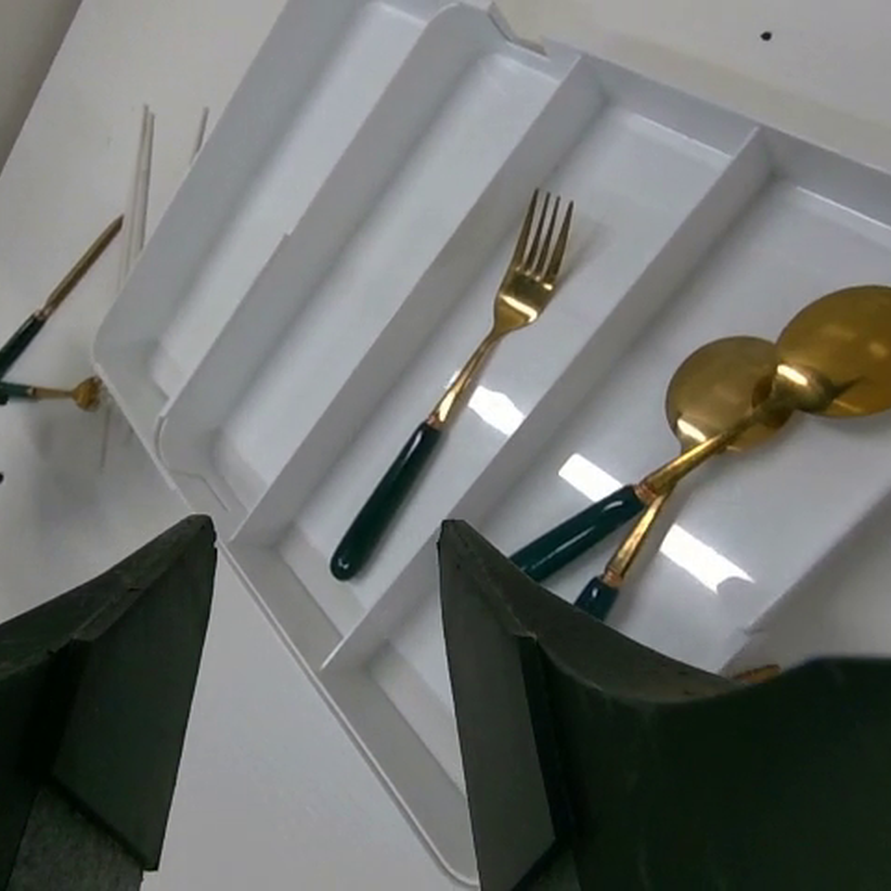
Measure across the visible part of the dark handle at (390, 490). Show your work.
Physical size: about 8.3 cm
Opposite edges: (337, 578), (431, 425)
Size in the image = sqrt((431 - 337)^2 + (578 - 425)^2) = 180 px
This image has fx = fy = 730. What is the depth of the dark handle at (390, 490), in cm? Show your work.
Distance from the camera = focal length * physical size / size in the image = 730 * 8.3 / 180 = 33.7 cm
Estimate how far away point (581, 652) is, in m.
0.079
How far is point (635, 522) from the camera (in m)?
0.263
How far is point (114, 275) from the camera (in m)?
0.527
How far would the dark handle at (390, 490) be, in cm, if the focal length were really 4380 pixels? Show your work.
Distance from the camera = focal length * physical size / size in the image = 4380 * 8.3 / 180 = 202.0 cm
